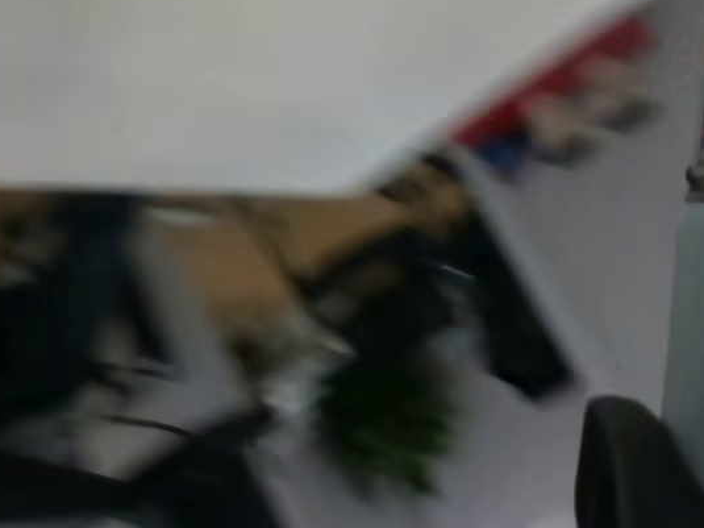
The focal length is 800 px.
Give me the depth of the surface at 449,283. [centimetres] Approximately 366.9 cm
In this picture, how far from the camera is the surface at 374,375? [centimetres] Approximately 475.2 cm
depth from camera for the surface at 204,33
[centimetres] Approximately 40.9 cm
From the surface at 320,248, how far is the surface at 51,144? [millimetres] Approximately 3351 mm
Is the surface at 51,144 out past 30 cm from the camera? Yes
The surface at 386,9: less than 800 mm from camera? Yes
